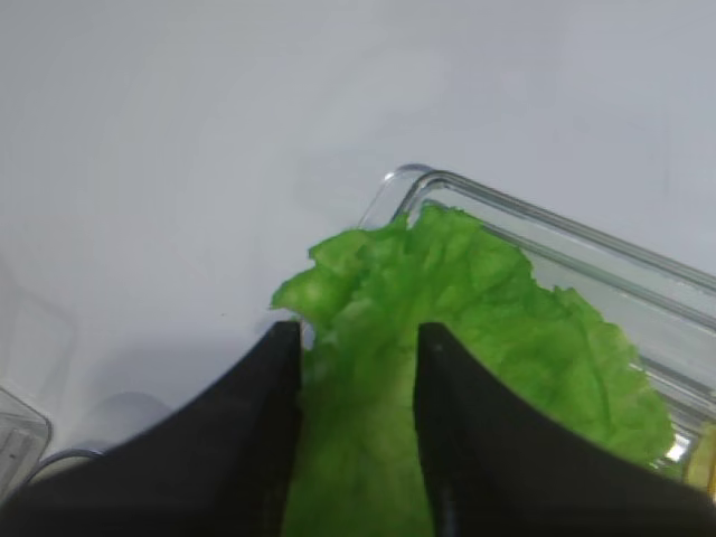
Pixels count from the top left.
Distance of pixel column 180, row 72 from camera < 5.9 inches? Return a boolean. False
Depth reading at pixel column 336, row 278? The camera is separated from pixel column 336, row 278 by 5.2 inches.
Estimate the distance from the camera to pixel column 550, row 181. The camera depth at pixel column 550, row 181 is 8.6 inches.
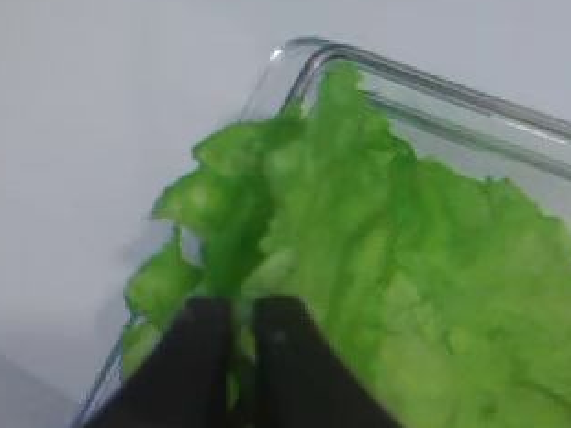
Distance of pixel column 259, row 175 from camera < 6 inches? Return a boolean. False
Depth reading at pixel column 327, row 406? The camera is separated from pixel column 327, row 406 by 3.4 inches.
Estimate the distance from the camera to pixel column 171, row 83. The camera depth at pixel column 171, row 83 is 11.8 inches.
